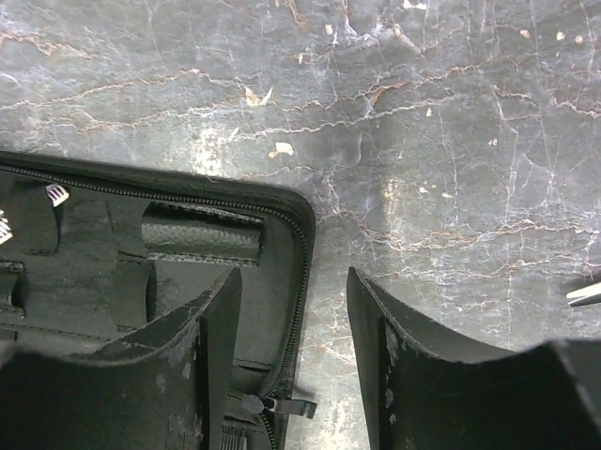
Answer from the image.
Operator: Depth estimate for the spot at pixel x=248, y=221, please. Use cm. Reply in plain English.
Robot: The estimated depth of the spot at pixel x=248, y=221 from the camera is 17.0 centimeters.
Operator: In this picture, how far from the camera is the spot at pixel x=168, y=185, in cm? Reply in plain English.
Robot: In this image, the depth of the spot at pixel x=168, y=185 is roughly 16.9 centimeters.
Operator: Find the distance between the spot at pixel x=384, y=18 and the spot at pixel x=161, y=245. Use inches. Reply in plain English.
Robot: The distance from the spot at pixel x=384, y=18 to the spot at pixel x=161, y=245 is 5.5 inches.
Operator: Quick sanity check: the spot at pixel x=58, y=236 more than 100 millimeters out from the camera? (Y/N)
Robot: Y
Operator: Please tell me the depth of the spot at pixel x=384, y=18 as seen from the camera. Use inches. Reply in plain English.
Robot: The spot at pixel x=384, y=18 appears at a camera distance of 5.7 inches.
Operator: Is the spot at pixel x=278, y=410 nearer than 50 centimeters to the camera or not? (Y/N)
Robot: Y
